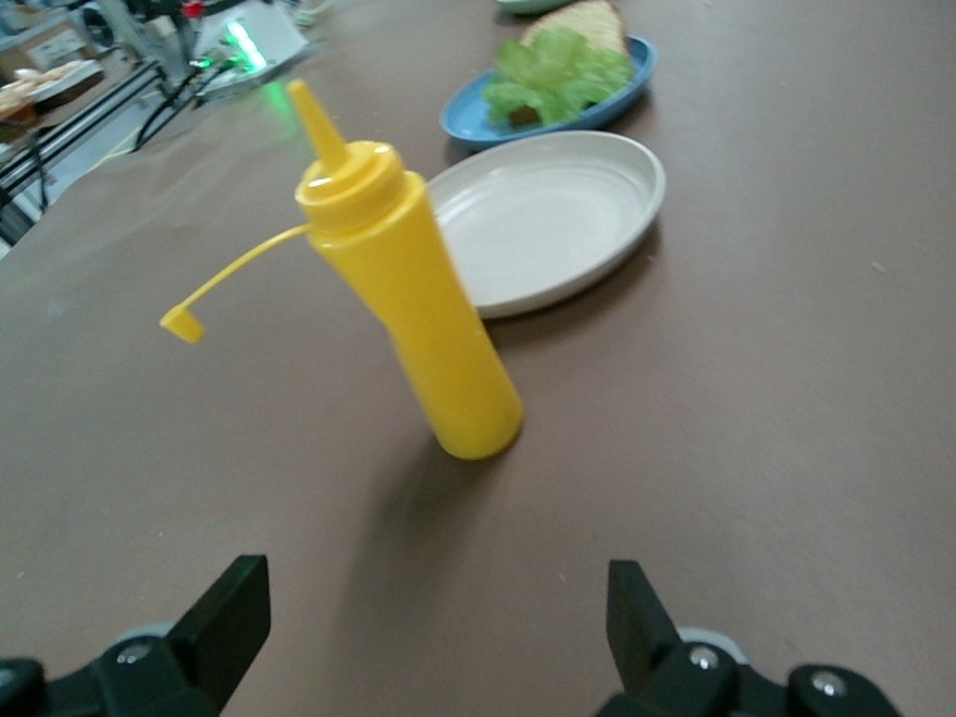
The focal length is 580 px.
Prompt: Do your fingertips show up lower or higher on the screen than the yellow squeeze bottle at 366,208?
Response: Lower.

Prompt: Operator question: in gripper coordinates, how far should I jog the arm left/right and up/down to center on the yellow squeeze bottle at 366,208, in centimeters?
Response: Left 2.8 cm; up 10.7 cm.

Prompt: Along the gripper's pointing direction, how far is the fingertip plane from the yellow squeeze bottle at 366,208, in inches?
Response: ~1.8 in.

